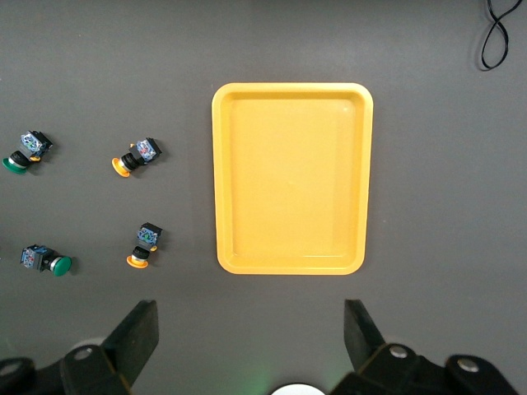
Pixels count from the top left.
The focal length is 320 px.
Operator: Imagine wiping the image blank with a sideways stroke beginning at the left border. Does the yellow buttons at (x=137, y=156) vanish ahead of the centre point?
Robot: Yes.
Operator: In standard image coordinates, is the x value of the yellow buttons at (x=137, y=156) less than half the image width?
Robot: Yes.
